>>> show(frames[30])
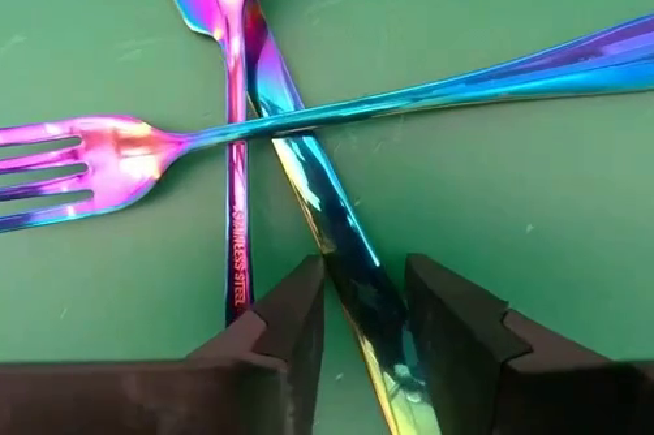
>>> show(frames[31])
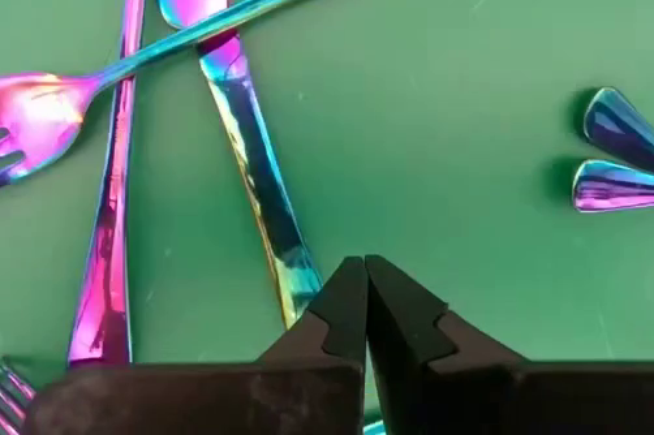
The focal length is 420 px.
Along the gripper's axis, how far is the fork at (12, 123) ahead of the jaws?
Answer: 21 mm along the approach axis.
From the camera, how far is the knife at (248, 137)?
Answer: Depth: 133 mm.
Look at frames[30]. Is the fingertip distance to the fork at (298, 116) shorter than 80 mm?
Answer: yes
